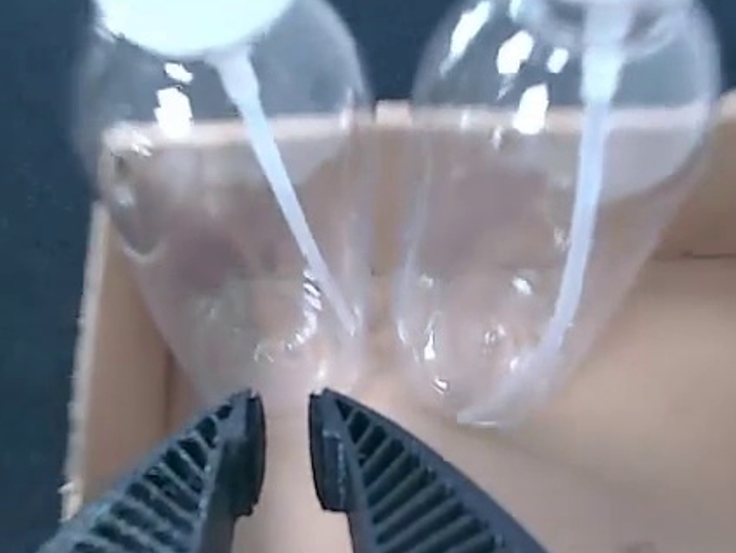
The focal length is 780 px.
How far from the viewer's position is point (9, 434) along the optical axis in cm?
16.7

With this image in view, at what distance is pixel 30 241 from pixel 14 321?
2.1 cm

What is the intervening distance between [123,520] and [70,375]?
85 millimetres

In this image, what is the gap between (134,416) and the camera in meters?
0.156

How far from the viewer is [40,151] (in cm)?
20.2

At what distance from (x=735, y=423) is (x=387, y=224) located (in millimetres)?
91

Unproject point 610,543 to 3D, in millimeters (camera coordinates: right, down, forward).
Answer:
(52, 57, 168)

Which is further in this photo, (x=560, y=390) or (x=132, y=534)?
(x=560, y=390)

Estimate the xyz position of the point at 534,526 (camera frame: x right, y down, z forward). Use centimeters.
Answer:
(3.6, 5.4, 17.0)

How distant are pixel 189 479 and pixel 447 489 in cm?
3.5

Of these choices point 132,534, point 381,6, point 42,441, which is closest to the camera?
point 132,534

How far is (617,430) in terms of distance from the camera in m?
0.180

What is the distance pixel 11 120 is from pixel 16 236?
36mm

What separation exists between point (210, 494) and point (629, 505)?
0.107 metres

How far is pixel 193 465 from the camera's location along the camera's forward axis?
0.108m

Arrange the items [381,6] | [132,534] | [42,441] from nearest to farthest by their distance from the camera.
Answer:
[132,534] < [42,441] < [381,6]

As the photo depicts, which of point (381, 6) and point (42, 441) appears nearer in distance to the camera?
point (42, 441)

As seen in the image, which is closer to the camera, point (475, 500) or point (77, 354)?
point (475, 500)

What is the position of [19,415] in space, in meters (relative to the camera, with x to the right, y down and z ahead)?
(-0.076, 0.030, 0.169)

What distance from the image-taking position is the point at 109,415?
143 millimetres

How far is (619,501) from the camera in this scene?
0.172 m

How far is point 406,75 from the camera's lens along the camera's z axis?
0.747 ft

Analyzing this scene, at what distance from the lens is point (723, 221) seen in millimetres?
187
